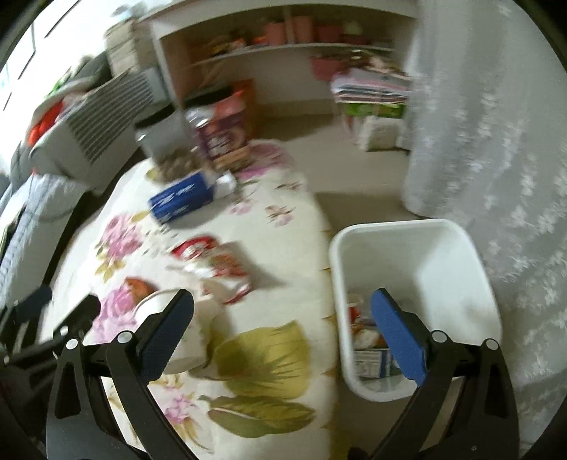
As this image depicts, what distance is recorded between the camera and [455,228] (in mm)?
259

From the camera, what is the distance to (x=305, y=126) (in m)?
1.027

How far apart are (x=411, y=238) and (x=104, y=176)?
2.941 feet

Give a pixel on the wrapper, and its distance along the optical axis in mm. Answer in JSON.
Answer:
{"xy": [220, 269], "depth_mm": 212}

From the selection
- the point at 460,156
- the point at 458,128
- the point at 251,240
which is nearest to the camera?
the point at 251,240

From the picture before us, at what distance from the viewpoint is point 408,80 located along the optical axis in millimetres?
599

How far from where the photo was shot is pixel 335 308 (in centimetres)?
22.3

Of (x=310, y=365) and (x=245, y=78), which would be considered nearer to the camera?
(x=310, y=365)

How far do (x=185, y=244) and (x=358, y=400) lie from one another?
0.435 metres

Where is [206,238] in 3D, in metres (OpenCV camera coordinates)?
(-0.095, 0.009, 0.257)

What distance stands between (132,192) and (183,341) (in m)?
0.394

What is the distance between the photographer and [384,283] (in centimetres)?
38.9

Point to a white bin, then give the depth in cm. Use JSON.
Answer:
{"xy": [443, 248], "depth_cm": 29.0}

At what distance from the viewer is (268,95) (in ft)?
3.388

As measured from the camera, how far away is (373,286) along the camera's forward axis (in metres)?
0.391

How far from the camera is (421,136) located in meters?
0.435

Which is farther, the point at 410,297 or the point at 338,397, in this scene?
the point at 410,297

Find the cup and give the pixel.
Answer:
[184, 341]

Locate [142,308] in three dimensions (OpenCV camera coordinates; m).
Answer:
(-0.151, 0.082, 0.187)

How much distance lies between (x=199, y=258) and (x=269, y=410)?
6.91 inches

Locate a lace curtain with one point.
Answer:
[489,142]
